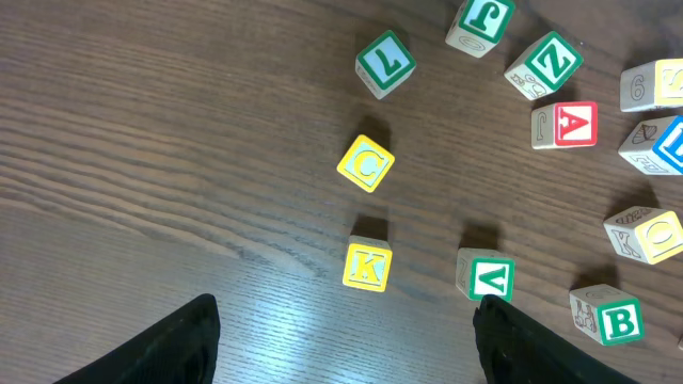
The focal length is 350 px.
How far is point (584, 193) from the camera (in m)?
0.26
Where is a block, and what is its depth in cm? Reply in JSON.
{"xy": [549, 62], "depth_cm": 22.9}
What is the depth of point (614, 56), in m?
0.26
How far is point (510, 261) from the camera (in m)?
0.24
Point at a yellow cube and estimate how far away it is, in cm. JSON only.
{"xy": [366, 163], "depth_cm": 23.3}
